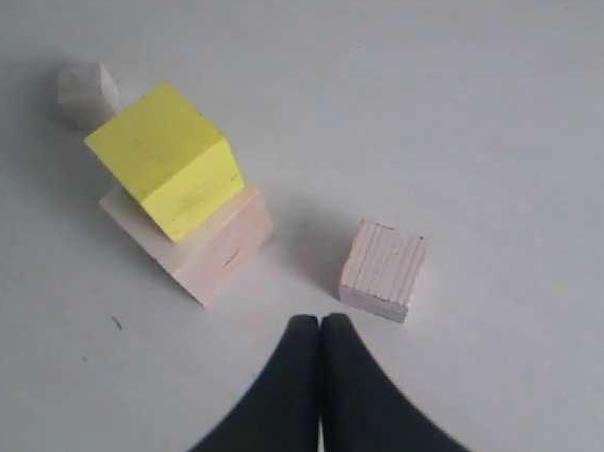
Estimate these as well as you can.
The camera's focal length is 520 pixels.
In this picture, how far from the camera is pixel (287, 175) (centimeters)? Roughly 44 centimeters.
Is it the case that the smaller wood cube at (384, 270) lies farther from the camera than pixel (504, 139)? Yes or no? No
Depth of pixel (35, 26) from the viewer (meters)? Pixel (35, 26) sits about 0.55 meters away.
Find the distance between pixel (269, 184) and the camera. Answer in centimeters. Estimated at 44 centimeters.
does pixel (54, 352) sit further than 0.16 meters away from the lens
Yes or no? Yes
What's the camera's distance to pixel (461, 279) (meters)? 0.39 meters or so.
